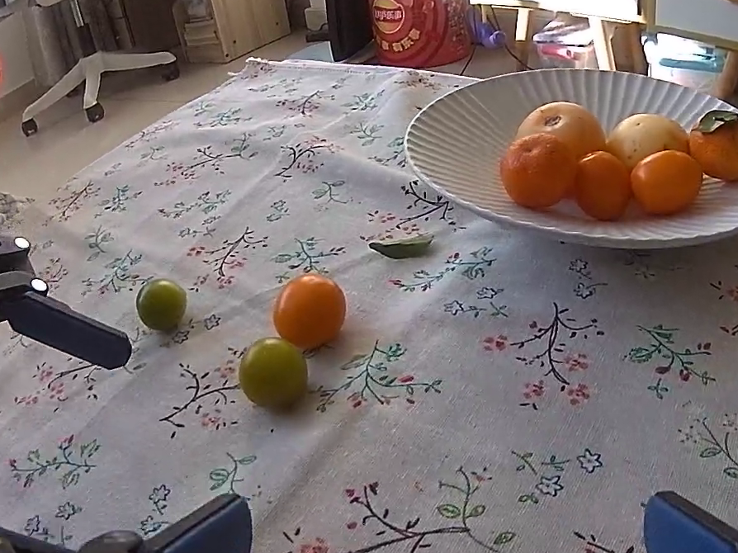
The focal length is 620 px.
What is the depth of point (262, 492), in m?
0.215
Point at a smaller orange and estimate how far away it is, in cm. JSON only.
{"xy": [601, 174], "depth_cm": 29.0}
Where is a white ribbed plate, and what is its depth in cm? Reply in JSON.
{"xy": [459, 137], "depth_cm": 33.9}
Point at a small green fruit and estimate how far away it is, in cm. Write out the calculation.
Location: (271, 371)
Endpoints: (273, 337), (273, 408)
Size in pixels = 408 - 337 = 71 px
Actual size ~ 2.9 cm
Depth = focal length * actual size / size in pixels = 620 * 2.9 / 71 = 25.3 cm
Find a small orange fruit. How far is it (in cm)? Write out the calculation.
Location: (312, 304)
Endpoints: (279, 292), (340, 329)
Size in pixels = sqrt((340 - 279)**2 + (329 - 292)**2) = 71 px
Actual size ~ 3.3 cm
Depth = focal length * actual size / size in pixels = 620 * 3.3 / 71 = 28.8 cm
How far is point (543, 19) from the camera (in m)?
1.190
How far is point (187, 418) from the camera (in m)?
0.253
